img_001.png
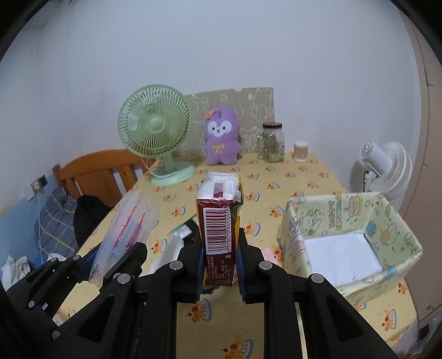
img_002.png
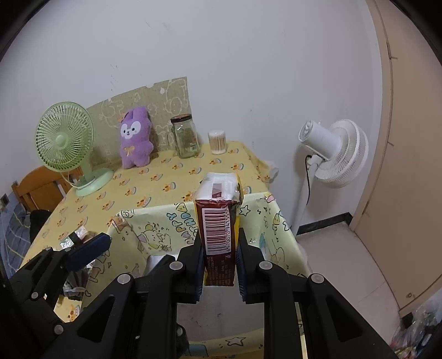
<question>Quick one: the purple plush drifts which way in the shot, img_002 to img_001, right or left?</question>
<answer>Right</answer>
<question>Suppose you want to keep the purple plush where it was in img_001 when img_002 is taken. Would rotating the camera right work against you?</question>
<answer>Yes</answer>
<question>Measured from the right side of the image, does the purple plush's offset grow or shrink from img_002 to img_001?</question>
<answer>Shrink</answer>
